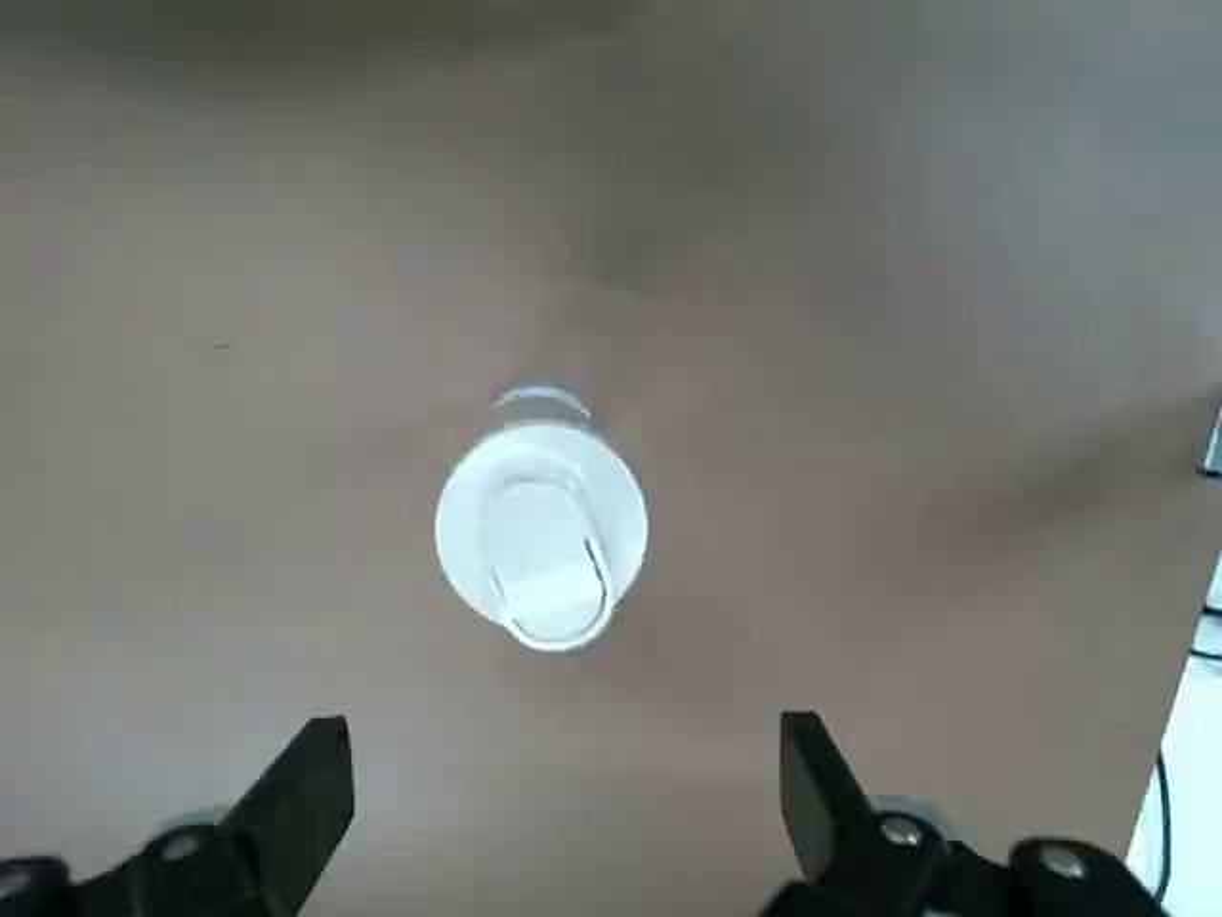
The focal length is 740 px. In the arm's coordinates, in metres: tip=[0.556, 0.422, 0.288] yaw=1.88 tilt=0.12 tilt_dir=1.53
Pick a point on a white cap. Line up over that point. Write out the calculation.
White cap: at (541, 511)
Where the gripper would land: (546, 482)
Error right in the image ≈ -0.006 m
Error up in the image ≈ 0.041 m (measured in the arm's xy plane; from this camera angle, the point appears below the landing spot)
Image right, in the arm's axes = (cos(yaw), sin(yaw)) = (cos(1.88), sin(1.88)) = (-0.304, 0.953)
Image up, in the arm's axes = (-sin(yaw), cos(yaw)) = (-0.953, -0.304)
Move = error right × image right + error up × image up = -0.006 × (-0.304, 0.953) + 0.041 × (-0.953, -0.304) = (-0.037, -0.018) m
Goal = tip + move = (0.556, 0.422) + (-0.037, -0.018) = (0.519, 0.404) m
Length of the move = √((-0.037)² + (-0.018)²) = 0.041 m
Lined up before moving (within 0.02 m)? 0.041 ≥ 0.02, so no
